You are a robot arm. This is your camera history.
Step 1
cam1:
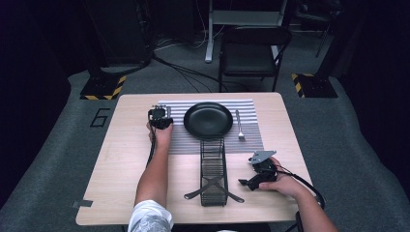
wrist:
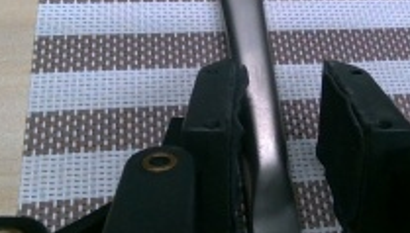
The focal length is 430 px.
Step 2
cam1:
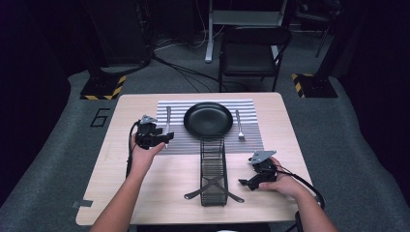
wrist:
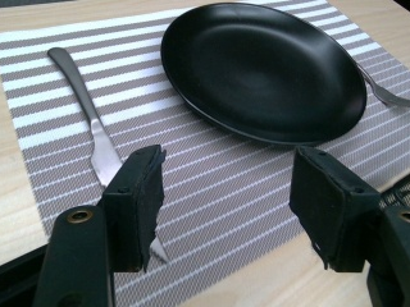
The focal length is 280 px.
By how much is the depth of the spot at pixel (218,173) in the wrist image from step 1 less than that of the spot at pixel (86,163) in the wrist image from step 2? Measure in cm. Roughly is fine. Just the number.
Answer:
14
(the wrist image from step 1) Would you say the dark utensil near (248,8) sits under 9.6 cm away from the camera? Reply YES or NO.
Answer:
NO
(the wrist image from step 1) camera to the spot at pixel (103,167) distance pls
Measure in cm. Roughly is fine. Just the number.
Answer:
11
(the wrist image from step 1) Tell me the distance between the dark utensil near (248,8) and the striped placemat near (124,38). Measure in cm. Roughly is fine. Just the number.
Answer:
4
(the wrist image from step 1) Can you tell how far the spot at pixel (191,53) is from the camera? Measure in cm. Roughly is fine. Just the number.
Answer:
12
